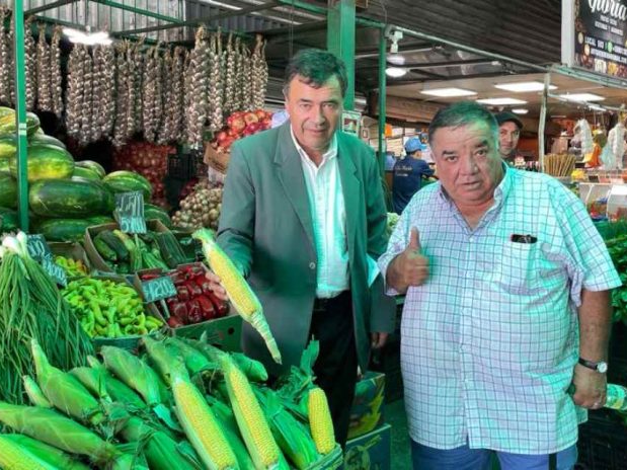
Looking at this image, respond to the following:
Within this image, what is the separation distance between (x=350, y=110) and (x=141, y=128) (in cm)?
234

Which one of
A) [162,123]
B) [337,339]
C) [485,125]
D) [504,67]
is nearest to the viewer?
[485,125]

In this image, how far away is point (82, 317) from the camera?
3.25m

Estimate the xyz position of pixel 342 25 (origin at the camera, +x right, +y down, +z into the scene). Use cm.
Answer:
(23, -166, 534)

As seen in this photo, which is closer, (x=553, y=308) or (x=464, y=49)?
(x=553, y=308)

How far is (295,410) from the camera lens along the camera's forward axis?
1.96 meters

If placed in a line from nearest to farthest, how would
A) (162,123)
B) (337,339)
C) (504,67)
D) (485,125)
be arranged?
(485,125)
(337,339)
(162,123)
(504,67)

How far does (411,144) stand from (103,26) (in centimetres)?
431

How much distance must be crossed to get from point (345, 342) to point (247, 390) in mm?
1033

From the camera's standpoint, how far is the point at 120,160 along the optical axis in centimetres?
728

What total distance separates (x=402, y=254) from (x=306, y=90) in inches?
27.5

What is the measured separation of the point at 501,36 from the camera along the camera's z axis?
1248cm

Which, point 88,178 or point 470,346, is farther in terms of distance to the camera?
point 88,178

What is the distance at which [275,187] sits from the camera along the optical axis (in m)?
2.58

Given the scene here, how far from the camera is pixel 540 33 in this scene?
13.6 m

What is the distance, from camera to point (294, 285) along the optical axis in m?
2.60

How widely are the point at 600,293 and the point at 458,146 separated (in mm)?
733

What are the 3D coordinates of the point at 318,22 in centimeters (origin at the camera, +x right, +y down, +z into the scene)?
(5, -196, 620)

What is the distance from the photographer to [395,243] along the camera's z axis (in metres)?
2.75

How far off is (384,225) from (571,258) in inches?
33.2

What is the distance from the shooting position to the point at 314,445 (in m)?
1.83

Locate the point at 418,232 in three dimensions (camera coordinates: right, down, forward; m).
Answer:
(0.41, -0.01, 2.59)

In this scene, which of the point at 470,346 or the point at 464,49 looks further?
the point at 464,49
